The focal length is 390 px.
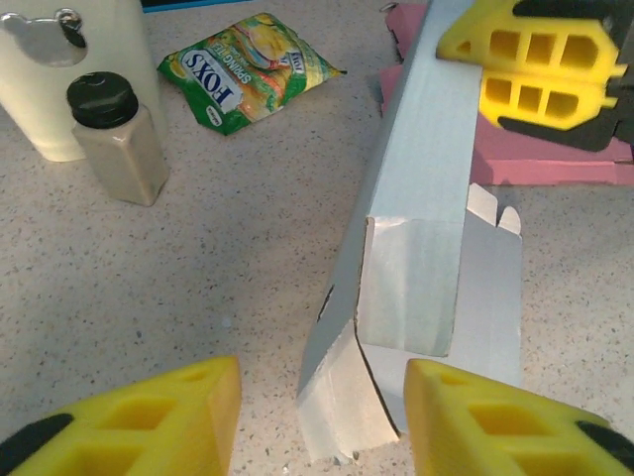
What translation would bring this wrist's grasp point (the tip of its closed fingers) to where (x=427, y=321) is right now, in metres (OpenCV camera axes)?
(0.027, -0.013, 0.006)

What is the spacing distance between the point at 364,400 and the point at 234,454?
0.173 metres

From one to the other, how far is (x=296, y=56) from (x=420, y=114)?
31.7 centimetres

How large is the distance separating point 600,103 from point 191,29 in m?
0.476

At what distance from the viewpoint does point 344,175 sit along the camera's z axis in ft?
1.260

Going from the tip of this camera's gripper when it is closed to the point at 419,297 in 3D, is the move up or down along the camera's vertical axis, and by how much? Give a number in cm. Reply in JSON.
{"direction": "up", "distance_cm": 1.8}

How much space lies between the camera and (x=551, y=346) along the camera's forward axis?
317mm

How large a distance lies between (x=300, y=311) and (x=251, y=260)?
0.061m

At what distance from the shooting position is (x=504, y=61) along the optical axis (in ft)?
0.454

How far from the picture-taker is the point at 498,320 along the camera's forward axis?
0.320 meters

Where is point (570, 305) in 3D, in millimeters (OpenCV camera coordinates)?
(224, 61, 338)

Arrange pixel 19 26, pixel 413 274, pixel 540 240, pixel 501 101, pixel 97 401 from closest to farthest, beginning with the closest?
1. pixel 97 401
2. pixel 413 274
3. pixel 501 101
4. pixel 19 26
5. pixel 540 240

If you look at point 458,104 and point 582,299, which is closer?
point 458,104

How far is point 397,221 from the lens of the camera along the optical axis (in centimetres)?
10.9

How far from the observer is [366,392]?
0.120 meters

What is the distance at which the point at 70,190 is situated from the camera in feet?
1.108

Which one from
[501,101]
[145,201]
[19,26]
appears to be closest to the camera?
[501,101]

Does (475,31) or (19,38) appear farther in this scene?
(19,38)

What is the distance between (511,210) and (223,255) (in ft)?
0.932

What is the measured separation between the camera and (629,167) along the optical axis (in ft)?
1.392

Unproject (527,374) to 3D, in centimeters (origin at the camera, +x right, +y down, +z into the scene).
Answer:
(16.7, 10.8, 30.3)

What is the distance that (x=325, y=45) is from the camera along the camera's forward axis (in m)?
0.488

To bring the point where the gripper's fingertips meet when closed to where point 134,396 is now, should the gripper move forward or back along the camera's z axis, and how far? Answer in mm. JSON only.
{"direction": "back", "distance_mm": 22}

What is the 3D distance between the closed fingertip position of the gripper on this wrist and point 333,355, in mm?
28

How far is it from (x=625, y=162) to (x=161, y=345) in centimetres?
50.5

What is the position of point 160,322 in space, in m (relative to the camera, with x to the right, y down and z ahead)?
(-0.118, 0.064, 0.290)

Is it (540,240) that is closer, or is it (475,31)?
(475,31)
